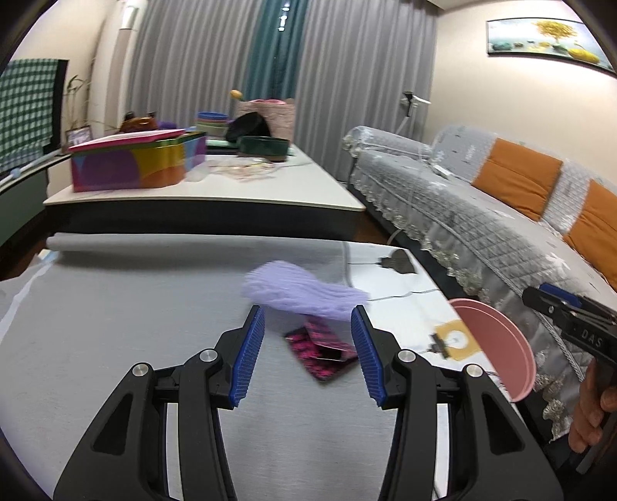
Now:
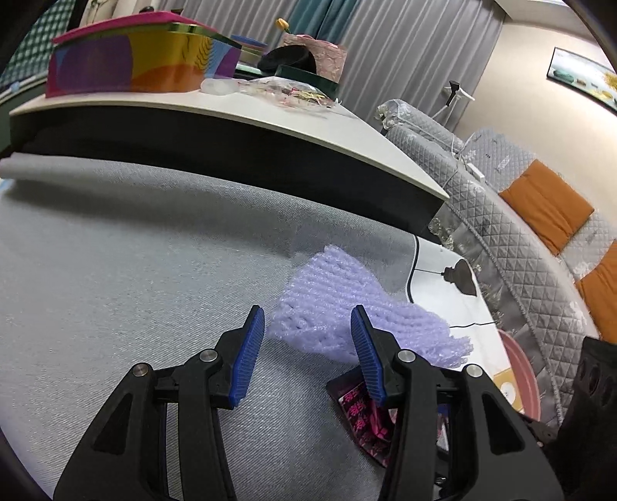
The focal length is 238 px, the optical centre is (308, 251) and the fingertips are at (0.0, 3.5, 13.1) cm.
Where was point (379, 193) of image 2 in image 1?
[315, 220]
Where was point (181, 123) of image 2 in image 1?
[177, 206]
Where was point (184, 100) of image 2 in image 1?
[177, 191]
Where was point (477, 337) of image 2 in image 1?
[414, 302]
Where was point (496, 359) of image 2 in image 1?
[437, 315]
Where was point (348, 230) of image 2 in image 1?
[291, 249]
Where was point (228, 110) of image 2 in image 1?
[206, 193]
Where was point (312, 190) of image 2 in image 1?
[267, 230]
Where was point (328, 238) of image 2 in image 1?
[279, 256]
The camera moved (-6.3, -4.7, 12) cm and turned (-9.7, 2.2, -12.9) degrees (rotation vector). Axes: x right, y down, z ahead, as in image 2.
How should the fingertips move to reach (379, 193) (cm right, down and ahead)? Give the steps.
Same point in image 1: (315, 220)
Lens distortion: too large to triangulate
Depth ≈ 20.9 cm
Right of the camera ≈ 6.6 cm
Down from the camera ≈ -5.4 cm
From the fingertips = (right, down, depth) − fingertips = (6.6, -5.4, 20.9) − (0.0, 3.5, 13.1) = (6.6, -8.9, 7.8) cm
Between the fingers? no
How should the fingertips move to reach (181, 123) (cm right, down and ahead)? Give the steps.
Same point in image 1: (177, 206)
Lens distortion: too large to triangulate
Depth ≈ 15.0 cm
Right of the camera ≈ -10.1 cm
Down from the camera ≈ -10.2 cm
From the fingertips = (right, down, depth) − fingertips = (-10.1, -10.2, 15.0) − (0.0, 3.5, 13.1) = (-10.1, -13.7, 1.9) cm
Between the fingers? no
